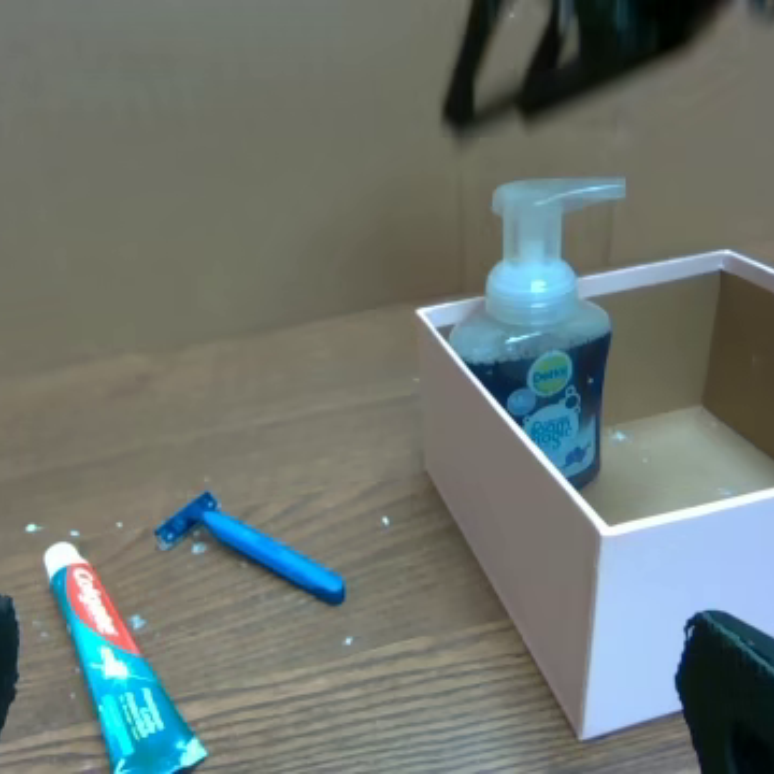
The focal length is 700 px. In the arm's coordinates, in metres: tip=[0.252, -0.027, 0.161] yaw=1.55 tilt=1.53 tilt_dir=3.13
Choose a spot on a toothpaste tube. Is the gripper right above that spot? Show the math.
Toothpaste tube: pixel (153, 742)
Going straight down, the gripper lands: below the image
Error right in the image: about -0.089 m
Error up in the image: about 0.101 m
Image right, in the arm's axes = (cos(yaw), sin(yaw)) = (cos(1.55), sin(1.55)) = (0.021, 1.000)
Image up, in the arm's axes = (-sin(yaw), cos(yaw)) = (-1.000, 0.021)
Move = error right * image right + error up * image up = -0.089 * (0.021, 1.000) + 0.101 * (-1.000, 0.021) = (-0.103, -0.087) m
Target = tip + move = (0.252, -0.027) + (-0.103, -0.087) = (0.149, -0.114) m
Length of the move = sqrt((-0.103)^2 + (-0.087)^2) = 0.135 m
Lined up (within 0.02 m)? 0.135 >= 0.02, so no
